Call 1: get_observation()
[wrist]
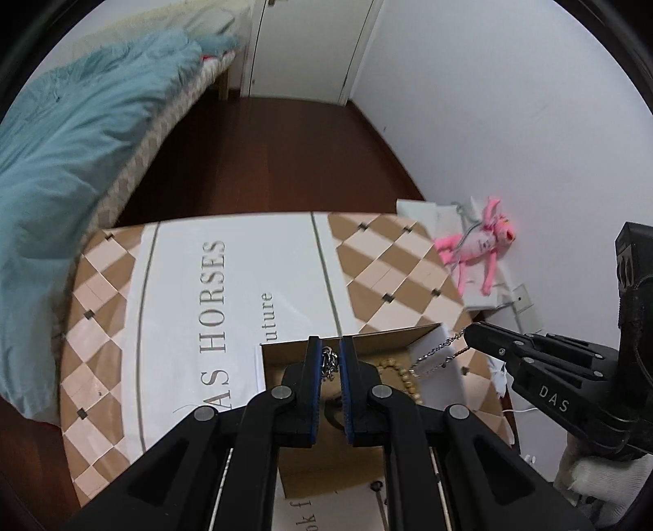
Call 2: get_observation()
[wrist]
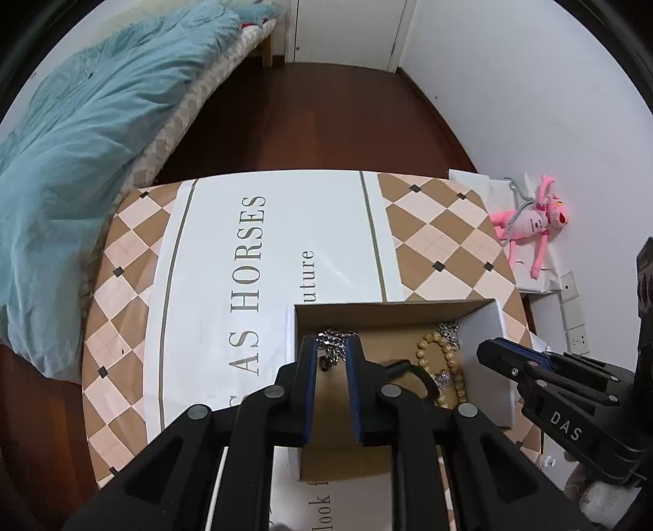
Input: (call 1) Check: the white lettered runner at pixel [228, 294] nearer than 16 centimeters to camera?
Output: No.
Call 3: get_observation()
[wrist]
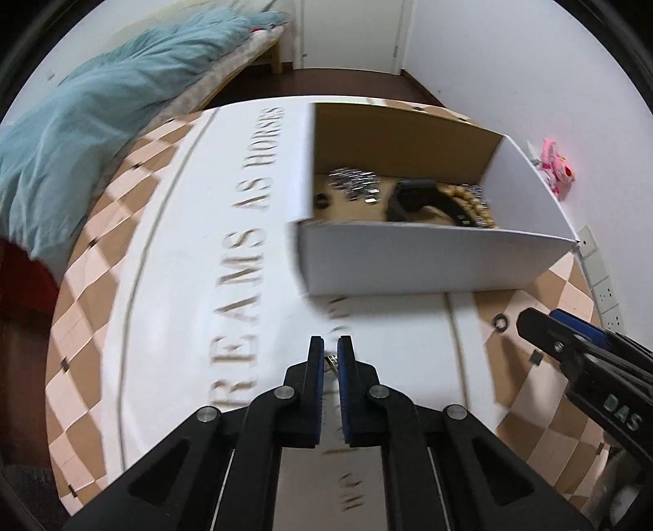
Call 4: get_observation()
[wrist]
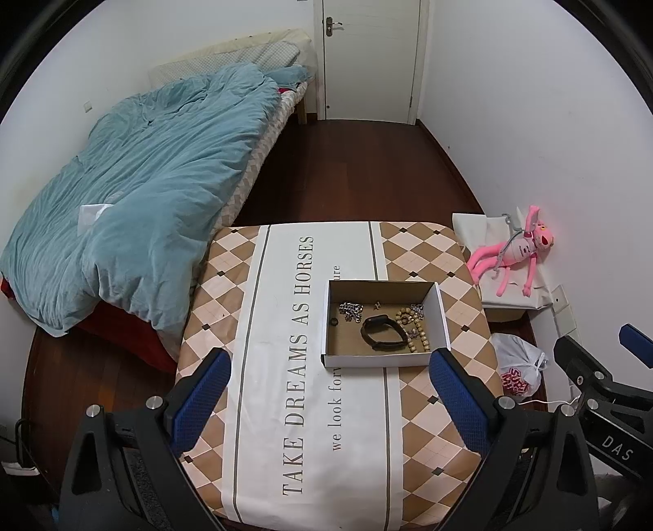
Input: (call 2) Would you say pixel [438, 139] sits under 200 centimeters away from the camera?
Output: Yes.
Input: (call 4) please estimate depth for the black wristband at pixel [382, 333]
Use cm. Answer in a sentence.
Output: The camera is 40.4 centimeters from the black wristband at pixel [382, 333].
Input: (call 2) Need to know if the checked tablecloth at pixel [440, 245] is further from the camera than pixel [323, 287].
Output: Yes.
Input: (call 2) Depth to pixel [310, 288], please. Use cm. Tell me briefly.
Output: Maybe 24.6 centimeters.
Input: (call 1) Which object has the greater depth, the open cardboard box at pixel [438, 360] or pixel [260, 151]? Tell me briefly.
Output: Pixel [260, 151], I'd say.
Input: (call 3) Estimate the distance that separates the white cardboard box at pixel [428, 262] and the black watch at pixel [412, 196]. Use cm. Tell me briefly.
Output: roughly 7.2 centimeters
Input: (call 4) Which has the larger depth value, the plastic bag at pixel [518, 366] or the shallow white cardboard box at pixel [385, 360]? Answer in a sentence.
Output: The plastic bag is the more distant one.
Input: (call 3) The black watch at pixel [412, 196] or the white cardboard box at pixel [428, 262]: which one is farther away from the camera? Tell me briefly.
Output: Farther: the black watch
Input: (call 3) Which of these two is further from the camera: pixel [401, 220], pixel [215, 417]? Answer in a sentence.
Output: Pixel [401, 220] is the farther one.
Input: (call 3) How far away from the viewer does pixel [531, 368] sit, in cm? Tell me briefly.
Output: 13.2 centimeters.
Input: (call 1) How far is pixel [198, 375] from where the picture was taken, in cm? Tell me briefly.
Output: 21.0 centimeters or so.
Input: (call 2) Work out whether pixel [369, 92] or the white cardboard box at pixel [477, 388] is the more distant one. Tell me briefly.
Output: Pixel [369, 92], by depth.
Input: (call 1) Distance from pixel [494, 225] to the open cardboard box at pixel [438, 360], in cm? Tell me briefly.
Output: About 67.7 centimeters apart.
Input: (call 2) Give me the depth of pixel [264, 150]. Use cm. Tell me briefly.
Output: Close to 94.7 centimeters.
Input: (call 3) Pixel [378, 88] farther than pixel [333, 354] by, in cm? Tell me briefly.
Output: Roughly 125.1 centimeters farther from the camera.
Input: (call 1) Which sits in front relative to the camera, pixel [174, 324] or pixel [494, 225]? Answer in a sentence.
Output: Pixel [174, 324] is closer to the camera.
